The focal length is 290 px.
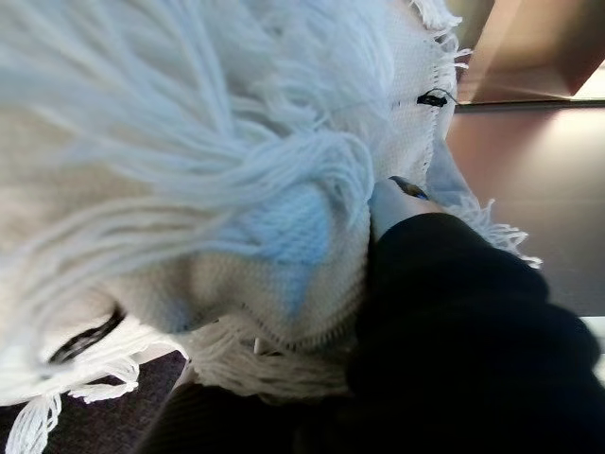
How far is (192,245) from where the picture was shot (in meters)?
0.066

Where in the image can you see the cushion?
[189,142]
